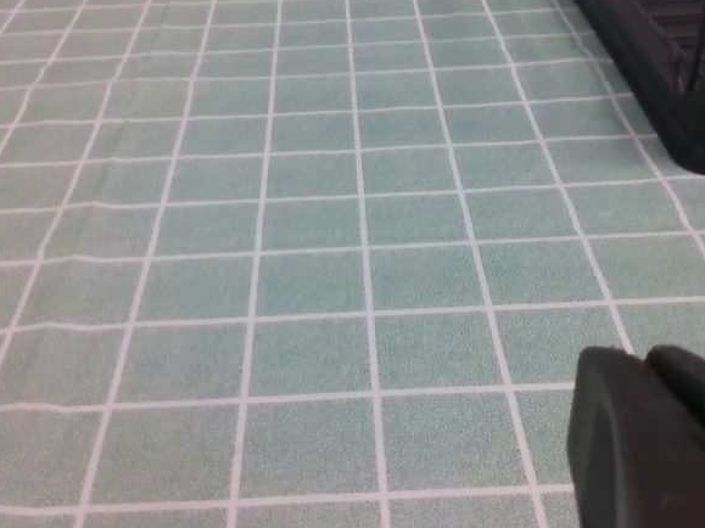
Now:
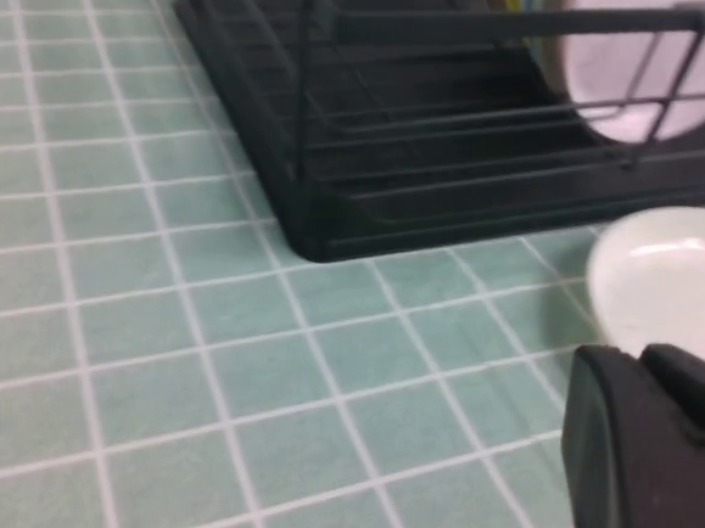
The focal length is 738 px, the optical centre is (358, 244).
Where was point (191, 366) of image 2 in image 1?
[573, 251]
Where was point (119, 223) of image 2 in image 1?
[500, 132]
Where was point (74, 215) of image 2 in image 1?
[460, 125]
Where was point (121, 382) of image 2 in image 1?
[506, 256]
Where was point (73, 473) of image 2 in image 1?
[467, 319]
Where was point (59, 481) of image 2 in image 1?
[455, 323]
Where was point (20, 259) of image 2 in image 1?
[415, 156]
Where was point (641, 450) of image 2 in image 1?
on the gripper
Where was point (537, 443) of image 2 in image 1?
out of view
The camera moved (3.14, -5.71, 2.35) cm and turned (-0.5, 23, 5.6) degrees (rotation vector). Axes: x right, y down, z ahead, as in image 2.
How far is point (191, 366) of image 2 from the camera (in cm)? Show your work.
Same point in image 1: (573, 251)
Lens distortion: small
Without the rotation = (573, 251) rotated by (0.5, -23, -5.6) degrees = (270, 238)
Disparity in y = 238 - 366 = -128 px
Pixels from centre = 238 - 244 = -6 px
Depth = (focal length × move down - pixels from centre × move ahead) / disparity = (738 × (-5.71) - (-6) × 2.35) / (-128) = (-4213.98 - (-14.1)) / (-128) = -4199.88 / (-128) = 32.8 cm
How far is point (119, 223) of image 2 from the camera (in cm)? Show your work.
Same point in image 1: (500, 132)
Lens distortion: small
Without the rotation = (500, 132) rotated by (0.5, -23, -5.6) degrees = (188, 126)
Disparity in y = 126 - 223 = -97 px
Pixels from centre = 126 - 244 = -118 px
Depth = (focal length × move down - pixels from centre × move ahead) / disparity = (738 × (-5.71) - (-118) × 2.35) / (-97) = (-4213.98 - (-277.3)) / (-97) = -3936.68 / (-97) = 40.6 cm
